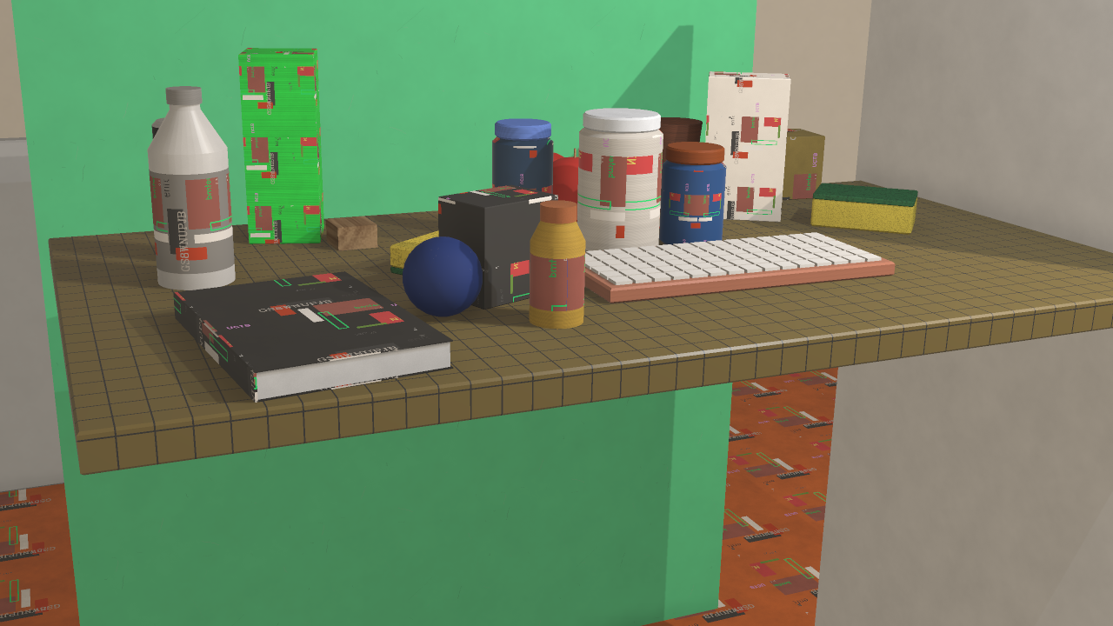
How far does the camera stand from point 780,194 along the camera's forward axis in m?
1.377

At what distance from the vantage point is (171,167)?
1.043m

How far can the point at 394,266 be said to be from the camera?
1140 millimetres

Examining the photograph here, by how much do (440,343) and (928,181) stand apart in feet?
2.849

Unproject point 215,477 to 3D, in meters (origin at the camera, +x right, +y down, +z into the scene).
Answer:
(-0.488, 0.236, 1.728)

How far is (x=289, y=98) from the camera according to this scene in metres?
1.203

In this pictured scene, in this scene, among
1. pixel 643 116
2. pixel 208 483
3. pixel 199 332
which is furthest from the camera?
pixel 208 483

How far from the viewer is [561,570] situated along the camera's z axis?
2.016 meters

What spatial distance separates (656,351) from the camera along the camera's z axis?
935mm

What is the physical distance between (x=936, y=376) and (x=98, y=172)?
1105 millimetres

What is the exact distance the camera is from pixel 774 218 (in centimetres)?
138.6

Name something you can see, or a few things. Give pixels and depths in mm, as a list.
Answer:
- ball (442,276): 974 mm
- box (282,144): 1215 mm

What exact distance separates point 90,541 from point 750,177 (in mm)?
1035

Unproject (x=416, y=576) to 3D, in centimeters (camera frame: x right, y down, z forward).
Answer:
(-22.0, 41.7, 190.7)

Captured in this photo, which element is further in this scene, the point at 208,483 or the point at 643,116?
the point at 208,483

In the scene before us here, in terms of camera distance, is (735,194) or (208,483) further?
(208,483)

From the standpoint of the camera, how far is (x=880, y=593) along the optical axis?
5.577ft

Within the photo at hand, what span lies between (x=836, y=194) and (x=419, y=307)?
0.574 meters
